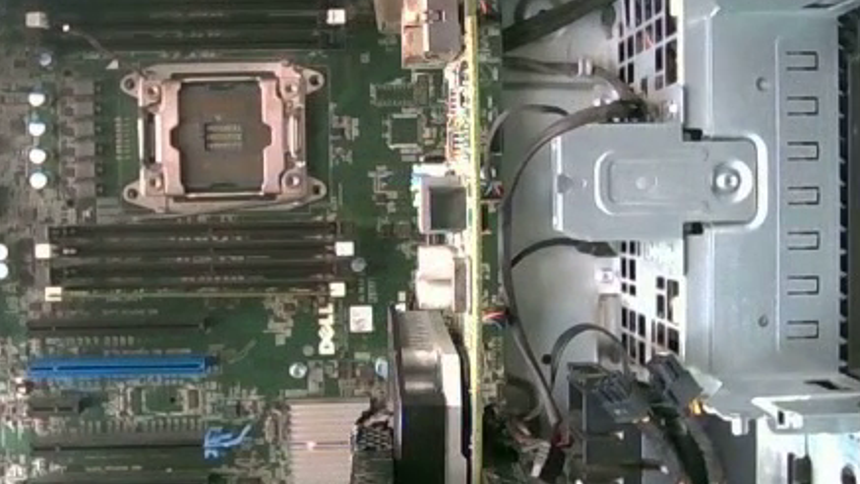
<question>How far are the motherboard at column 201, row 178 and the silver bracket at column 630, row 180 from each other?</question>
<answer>209 millimetres</answer>
